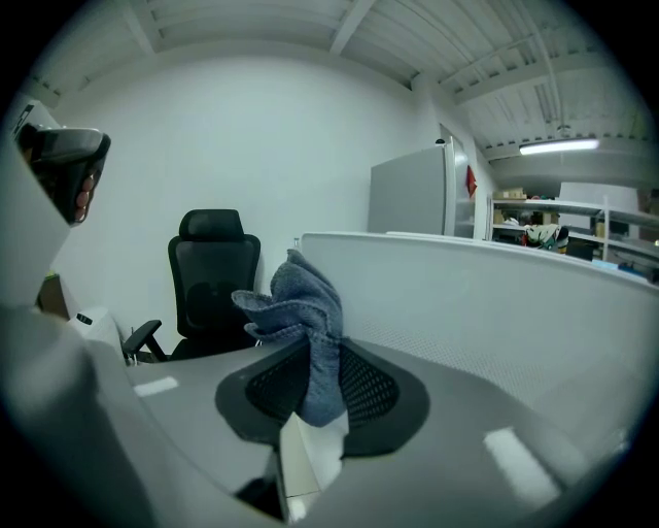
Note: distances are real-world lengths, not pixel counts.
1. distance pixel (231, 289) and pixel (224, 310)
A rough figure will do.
About 136 mm apart.
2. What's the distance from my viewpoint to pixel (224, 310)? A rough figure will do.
That's 779 mm.
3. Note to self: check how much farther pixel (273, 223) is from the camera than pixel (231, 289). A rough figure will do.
by 131 mm
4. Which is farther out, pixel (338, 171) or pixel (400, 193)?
Looks like pixel (338, 171).
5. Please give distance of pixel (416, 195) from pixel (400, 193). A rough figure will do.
That's roughly 109 mm.
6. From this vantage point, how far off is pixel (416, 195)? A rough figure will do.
About 705 mm.
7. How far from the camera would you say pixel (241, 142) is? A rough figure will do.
I'd estimate 746 mm.
